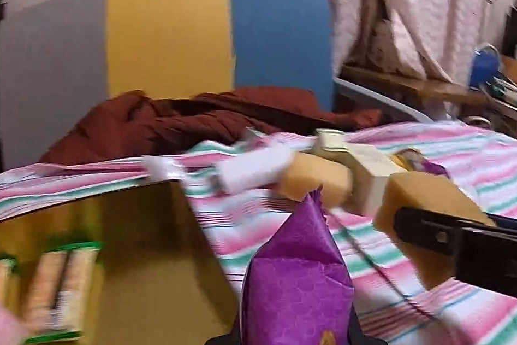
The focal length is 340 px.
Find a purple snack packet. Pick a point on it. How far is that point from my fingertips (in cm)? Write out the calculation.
Where the fingertips would meet: pixel (295, 308), depth ≈ 13.1 cm
Purple snack packet: pixel (298, 291), depth ≈ 8.3 cm
Ahead = object depth - fingertip depth = 8.3 - 13.1 = -4.8 cm
Right of the fingertips ≈ 0.1 cm
Down from the fingertips ≈ -1.7 cm
Distance = sqrt(ahead^2 + right^2 + down^2) = sqrt((-4.8)^2 + 0.1^2 + (-1.7)^2) = 5.1 cm
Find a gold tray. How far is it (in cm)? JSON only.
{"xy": [167, 296], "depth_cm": 24.8}
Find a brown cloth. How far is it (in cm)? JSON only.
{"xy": [128, 125], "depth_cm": 53.8}
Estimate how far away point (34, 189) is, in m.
0.360
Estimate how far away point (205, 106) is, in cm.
61.7
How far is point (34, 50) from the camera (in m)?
0.648
